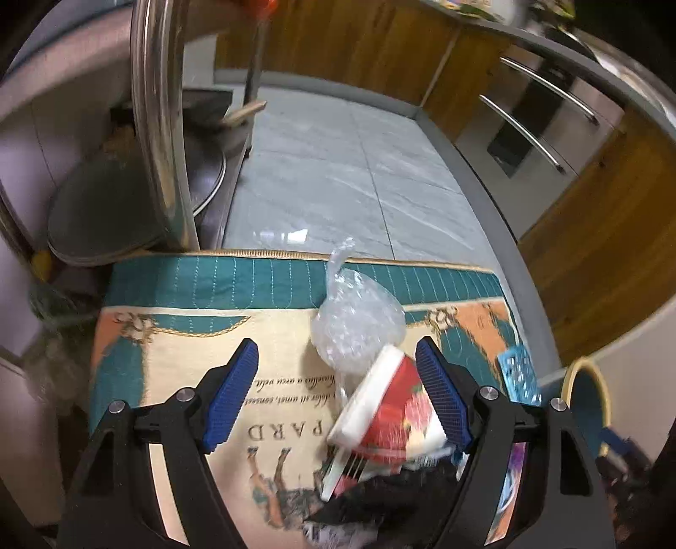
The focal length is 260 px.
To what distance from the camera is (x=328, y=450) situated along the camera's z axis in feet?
0.587

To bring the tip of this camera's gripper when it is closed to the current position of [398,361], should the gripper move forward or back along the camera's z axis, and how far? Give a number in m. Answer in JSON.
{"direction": "forward", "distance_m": 0.056}

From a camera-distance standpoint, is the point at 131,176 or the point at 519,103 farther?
the point at 519,103

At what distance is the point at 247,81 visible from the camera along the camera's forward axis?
1.653 ft

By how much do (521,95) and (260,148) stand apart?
95.6cm

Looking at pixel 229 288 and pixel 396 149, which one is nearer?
pixel 229 288

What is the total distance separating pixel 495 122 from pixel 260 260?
3.360ft

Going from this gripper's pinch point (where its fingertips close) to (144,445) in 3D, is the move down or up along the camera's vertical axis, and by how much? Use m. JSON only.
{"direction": "down", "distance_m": 0.019}

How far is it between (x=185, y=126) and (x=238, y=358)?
0.492 meters

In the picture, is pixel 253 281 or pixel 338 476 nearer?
pixel 338 476

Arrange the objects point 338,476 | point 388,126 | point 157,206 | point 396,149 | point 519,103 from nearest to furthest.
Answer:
point 338,476 < point 157,206 < point 519,103 < point 396,149 < point 388,126

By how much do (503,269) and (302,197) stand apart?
0.689 m

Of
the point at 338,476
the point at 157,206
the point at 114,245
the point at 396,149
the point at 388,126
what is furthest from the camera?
the point at 388,126

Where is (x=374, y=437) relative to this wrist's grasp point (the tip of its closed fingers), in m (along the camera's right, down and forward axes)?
(0.026, 0.069, 0.013)

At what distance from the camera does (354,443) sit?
142 millimetres

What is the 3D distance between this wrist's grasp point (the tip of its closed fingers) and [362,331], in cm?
6.0

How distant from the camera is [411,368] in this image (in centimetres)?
18.7

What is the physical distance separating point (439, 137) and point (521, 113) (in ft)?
1.796

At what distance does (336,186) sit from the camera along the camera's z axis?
0.734m

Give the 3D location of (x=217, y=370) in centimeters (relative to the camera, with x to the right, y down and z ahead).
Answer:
(-4.3, 3.4, 8.3)

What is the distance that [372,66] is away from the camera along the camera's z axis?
3.398 ft

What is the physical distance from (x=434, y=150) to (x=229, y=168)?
1054 millimetres

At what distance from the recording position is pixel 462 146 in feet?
3.111

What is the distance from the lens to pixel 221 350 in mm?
199

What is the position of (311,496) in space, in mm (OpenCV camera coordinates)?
(-19, 175, 152)

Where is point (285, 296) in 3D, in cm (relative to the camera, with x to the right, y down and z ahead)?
(-4.7, 1.8, 24.2)

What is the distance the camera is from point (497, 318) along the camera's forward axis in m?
0.300
